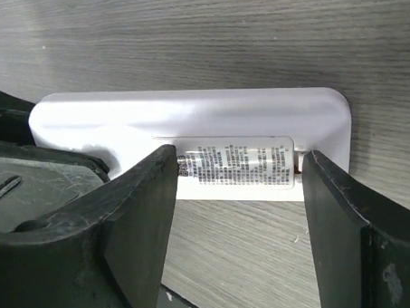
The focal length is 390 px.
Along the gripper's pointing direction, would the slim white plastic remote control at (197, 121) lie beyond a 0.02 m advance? no
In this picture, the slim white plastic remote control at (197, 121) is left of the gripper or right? That's left.
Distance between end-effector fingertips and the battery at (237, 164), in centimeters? About 0.3 cm.
